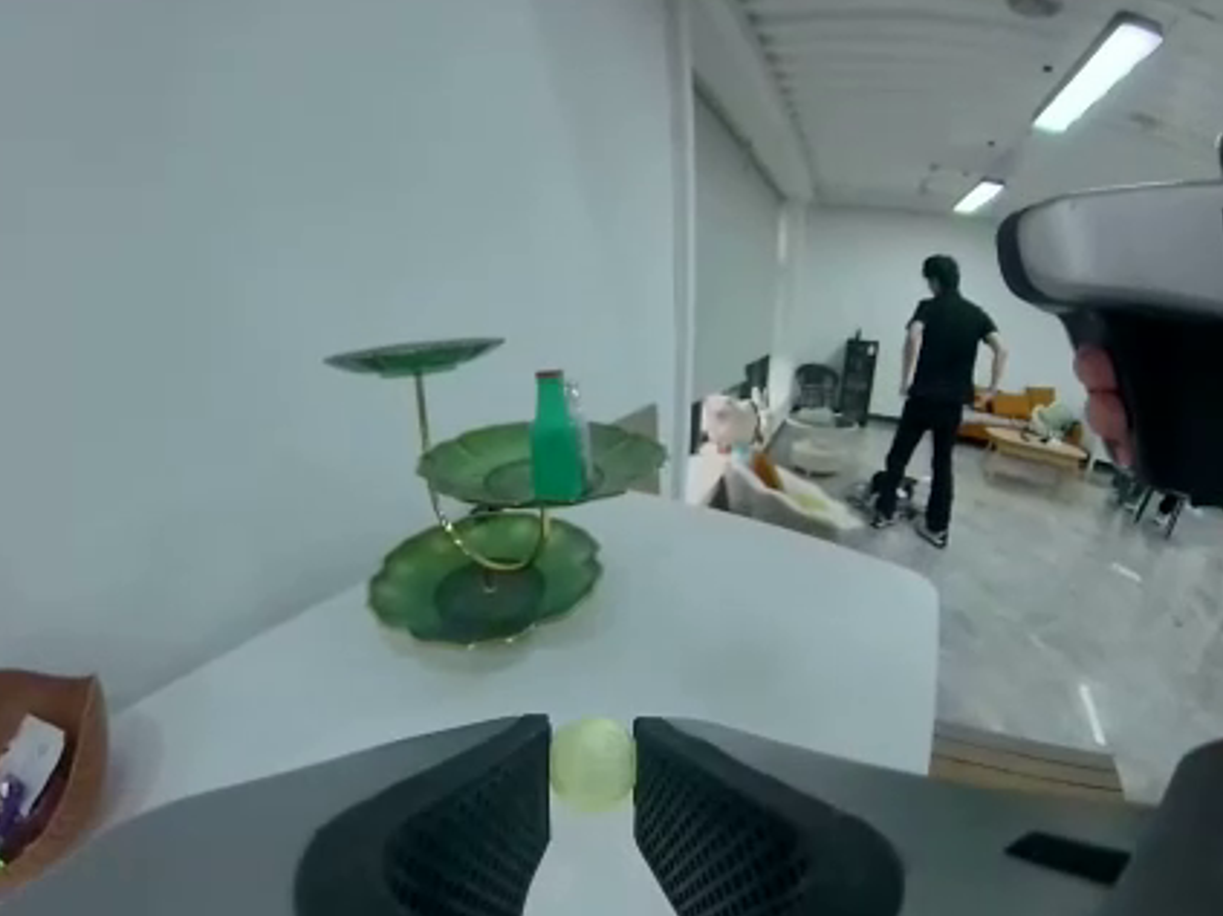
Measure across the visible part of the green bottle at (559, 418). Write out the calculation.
Actual size ≈ 9.4 cm
Opposite edges: (559, 371), (559, 501)
Size in pixels = 501 − 371 = 130 px
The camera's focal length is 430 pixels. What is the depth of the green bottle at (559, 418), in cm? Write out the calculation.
Distance from the camera = focal length × actual size ÷ size in pixels = 430 × 9.4 ÷ 130 = 31.1 cm
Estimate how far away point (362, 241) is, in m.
0.545
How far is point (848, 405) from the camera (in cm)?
513.1
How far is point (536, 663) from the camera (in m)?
0.393
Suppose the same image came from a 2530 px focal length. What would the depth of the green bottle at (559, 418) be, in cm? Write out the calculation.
Distance from the camera = focal length × actual size ÷ size in pixels = 2530 × 9.4 ÷ 130 = 182.9 cm
